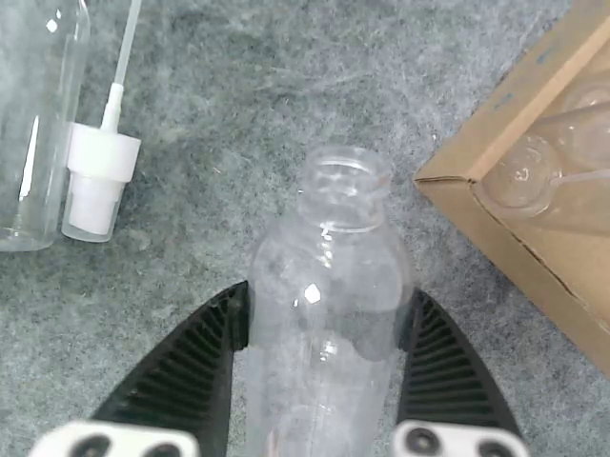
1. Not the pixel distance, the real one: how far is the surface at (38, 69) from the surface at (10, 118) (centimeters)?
2.1
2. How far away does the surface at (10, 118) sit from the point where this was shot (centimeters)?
16.1
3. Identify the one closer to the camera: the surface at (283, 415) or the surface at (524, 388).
surface at (283, 415)
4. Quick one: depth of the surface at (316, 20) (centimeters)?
17.1
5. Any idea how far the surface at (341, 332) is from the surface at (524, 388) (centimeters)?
11.3
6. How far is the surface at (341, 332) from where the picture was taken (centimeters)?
13.5
